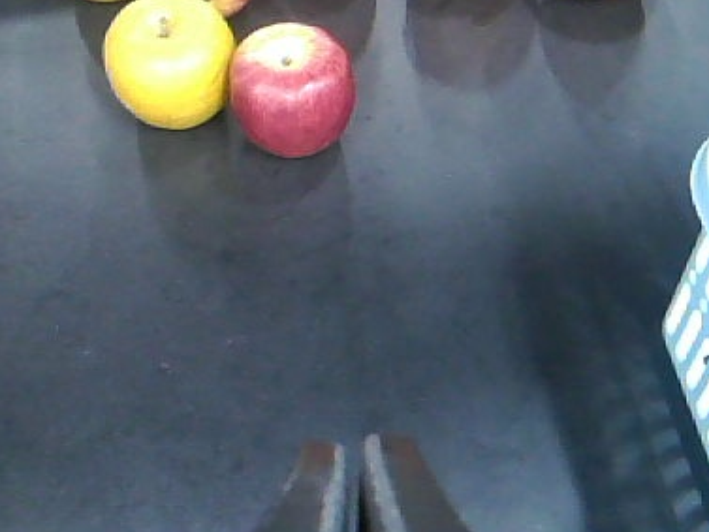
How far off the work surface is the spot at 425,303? About 0 mm.
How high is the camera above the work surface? About 452 mm.
